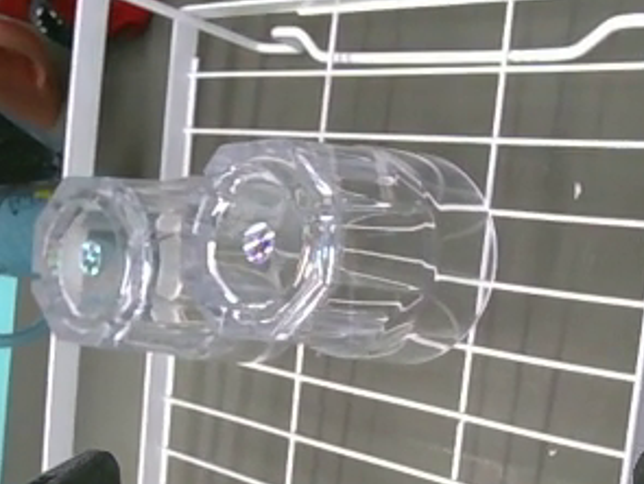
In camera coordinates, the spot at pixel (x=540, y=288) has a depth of 34.4 cm.
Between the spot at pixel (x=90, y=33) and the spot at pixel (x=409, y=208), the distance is 17.9 cm.
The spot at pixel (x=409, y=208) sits 28.5 cm from the camera.
